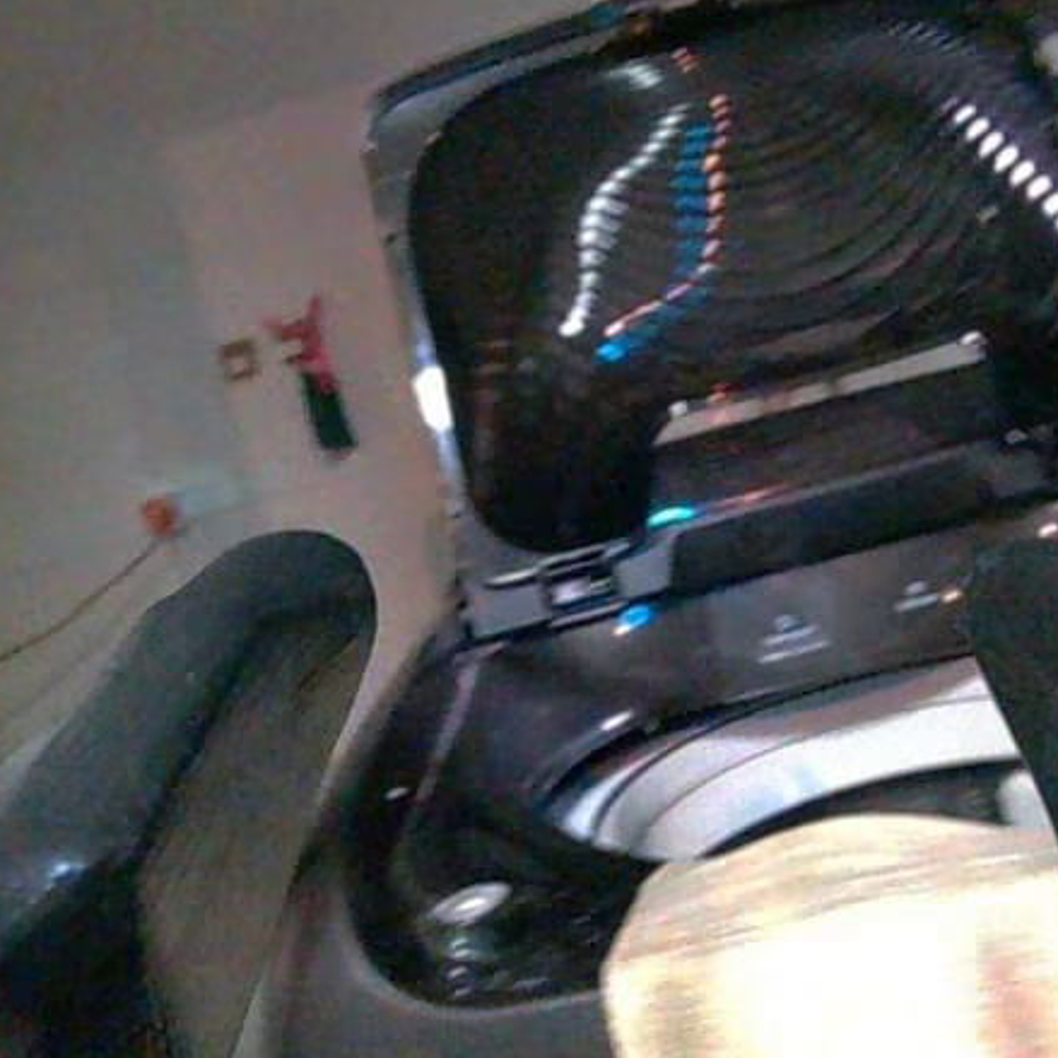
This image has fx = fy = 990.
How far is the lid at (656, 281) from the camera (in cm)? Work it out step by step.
Real size ≈ 47.8 cm
Opposite edges: (417, 372), (1046, 133)
Size in the image = √((1046 - 417)² + (372 - 133)²) = 673 px
Depth = focal length · real size / size in the image = 990 · 47.8 / 673 = 70.3 cm
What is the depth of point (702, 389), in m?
0.681
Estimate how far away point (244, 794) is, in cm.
7.2
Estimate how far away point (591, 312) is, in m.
0.676
